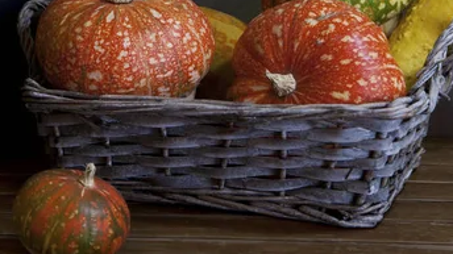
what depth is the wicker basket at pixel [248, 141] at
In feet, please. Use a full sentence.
The wicker basket at pixel [248, 141] sits 5.0 feet from the camera.
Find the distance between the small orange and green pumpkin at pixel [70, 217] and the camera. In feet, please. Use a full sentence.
From the viewpoint of this photo, the small orange and green pumpkin at pixel [70, 217] is 4.7 feet away.
